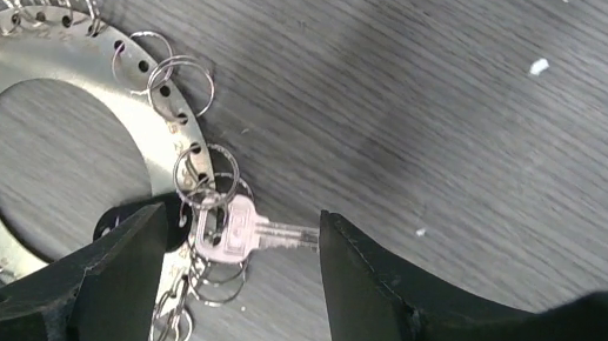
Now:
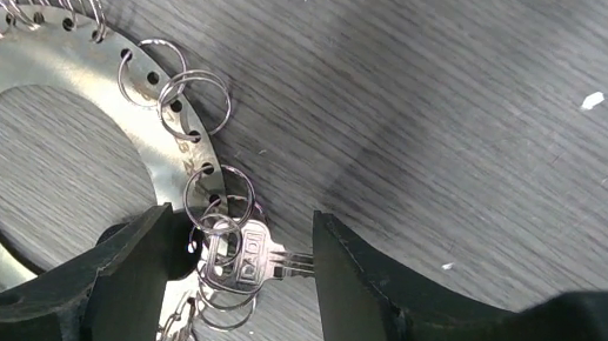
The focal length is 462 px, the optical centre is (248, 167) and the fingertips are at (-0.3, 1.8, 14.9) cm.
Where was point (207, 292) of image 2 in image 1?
[200, 268]
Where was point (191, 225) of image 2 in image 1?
[180, 202]
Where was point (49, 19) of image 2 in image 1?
[50, 17]
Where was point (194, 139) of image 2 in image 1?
[182, 121]
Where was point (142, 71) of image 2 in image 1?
[134, 60]
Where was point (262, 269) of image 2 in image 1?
[248, 240]
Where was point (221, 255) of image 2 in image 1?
[210, 229]
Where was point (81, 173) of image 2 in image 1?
[82, 161]
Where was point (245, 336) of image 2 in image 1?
[237, 312]
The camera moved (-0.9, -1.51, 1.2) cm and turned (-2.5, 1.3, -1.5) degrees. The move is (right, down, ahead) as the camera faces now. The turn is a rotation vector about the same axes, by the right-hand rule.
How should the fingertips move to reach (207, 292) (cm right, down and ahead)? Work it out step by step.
Match in image 1: (200, 268)
Lens distortion: small
Corrected for the turn = (200, 268) rotated by (2.5, -1.3, 1.5) degrees = (187, 246)
Disparity in y = 246 - 292 = -46 px
Pixels from centre = 246 - 167 = 79 px
Depth = (focal length · move down - pixels from centre · move ahead) / disparity = (462 · (-1.51) - 79 · 1.2) / (-46) = (-697.62 - 94.8) / (-46) = -792.42 / (-46) = 17.2 cm
Right of the camera = (x - centre x) · depth / focal length = (207 - 248) · 17.2 / 462 = -1.5 cm
Down from the camera = (y - centre y) · depth / focal length = (292 - 167) · 17.2 / 462 = 4.7 cm
Offset = (right, down, depth) - fingertips = (-1.5, 4.7, 17.2) - (-0.3, 1.8, 14.9) = (-1.2, 2.9, 2.3) cm
If I closed now, would that point be between the fingertips? no
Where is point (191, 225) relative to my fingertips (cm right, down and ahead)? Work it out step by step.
Match in image 1: (180, 202)
Lens distortion: small
Corrected for the turn = (180, 202) rotated by (2.5, -1.3, 1.5) degrees = (169, 180)
Disparity in y = 180 - 225 = -45 px
Pixels from centre = 180 - 167 = 13 px
Depth = (focal length · move down - pixels from centre · move ahead) / disparity = (462 · (-1.51) - 13 · 1.2) / (-45) = (-697.62 - 15.6) / (-45) = -713.22 / (-45) = 15.8 cm
Right of the camera = (x - centre x) · depth / focal length = (191 - 248) · 15.8 / 462 = -1.9 cm
Down from the camera = (y - centre y) · depth / focal length = (225 - 167) · 15.8 / 462 = 2.0 cm
Offset = (right, down, depth) - fingertips = (-1.9, 2.0, 15.8) - (-0.3, 1.8, 14.9) = (-1.6, 0.2, 0.9) cm
If I closed now, would that point be between the fingertips? yes
